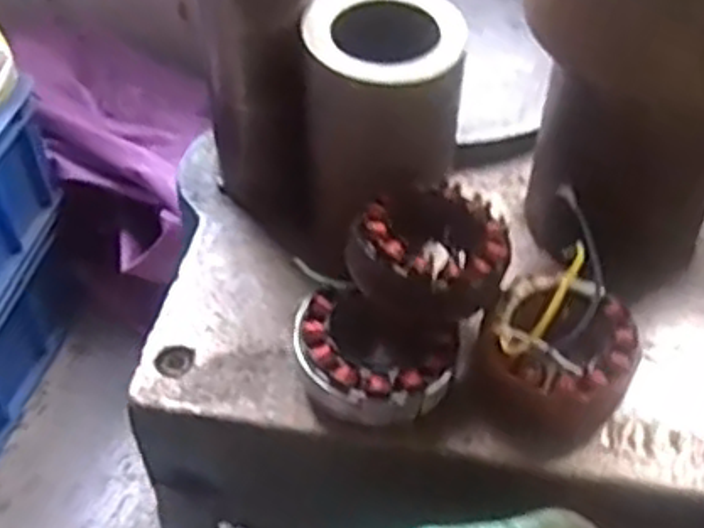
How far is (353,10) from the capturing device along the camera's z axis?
53.3 centimetres

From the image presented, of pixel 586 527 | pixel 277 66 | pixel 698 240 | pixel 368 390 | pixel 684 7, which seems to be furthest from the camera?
pixel 698 240

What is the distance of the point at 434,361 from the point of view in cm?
49.2

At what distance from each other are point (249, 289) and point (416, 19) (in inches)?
7.19

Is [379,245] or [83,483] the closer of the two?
[379,245]

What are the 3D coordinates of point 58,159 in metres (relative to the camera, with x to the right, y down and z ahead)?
(-0.292, -0.104, 0.994)

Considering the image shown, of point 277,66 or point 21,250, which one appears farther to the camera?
point 21,250

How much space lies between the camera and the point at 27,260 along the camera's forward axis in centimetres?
97.6

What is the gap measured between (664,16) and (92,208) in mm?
701

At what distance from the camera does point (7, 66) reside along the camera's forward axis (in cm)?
89.9

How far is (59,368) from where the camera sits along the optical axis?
105.8cm

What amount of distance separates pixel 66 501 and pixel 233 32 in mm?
609

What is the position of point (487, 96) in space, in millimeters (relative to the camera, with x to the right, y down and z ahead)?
(95, -117, 667)

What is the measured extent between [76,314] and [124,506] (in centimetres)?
22.4

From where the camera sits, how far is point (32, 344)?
102.5 centimetres

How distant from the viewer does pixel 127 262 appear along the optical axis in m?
0.954

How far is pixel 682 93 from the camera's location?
0.449m

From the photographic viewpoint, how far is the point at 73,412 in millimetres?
1020

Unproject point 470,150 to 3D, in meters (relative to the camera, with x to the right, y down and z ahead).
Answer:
(0.081, -0.077, 0.647)

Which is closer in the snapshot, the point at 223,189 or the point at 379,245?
the point at 379,245

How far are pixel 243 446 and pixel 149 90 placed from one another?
69.2 cm

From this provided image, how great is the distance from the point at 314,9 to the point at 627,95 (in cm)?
17.6

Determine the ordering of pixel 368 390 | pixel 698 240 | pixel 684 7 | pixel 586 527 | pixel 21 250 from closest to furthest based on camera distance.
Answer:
pixel 586 527 < pixel 684 7 < pixel 368 390 < pixel 698 240 < pixel 21 250
